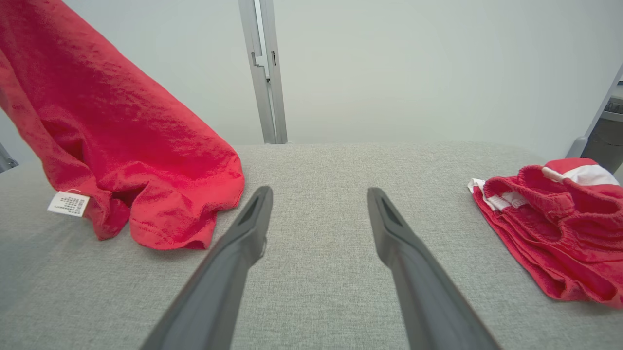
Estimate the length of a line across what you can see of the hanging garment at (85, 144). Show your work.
Real span ≈ 14.2 cm
Endpoints: (51, 185), (146, 74)
Span in the image = sqrt((146 - 51)^2 + (185 - 74)^2) = 146 px
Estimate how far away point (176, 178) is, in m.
0.29
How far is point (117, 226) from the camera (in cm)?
25.7
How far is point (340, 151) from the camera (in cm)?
40.9
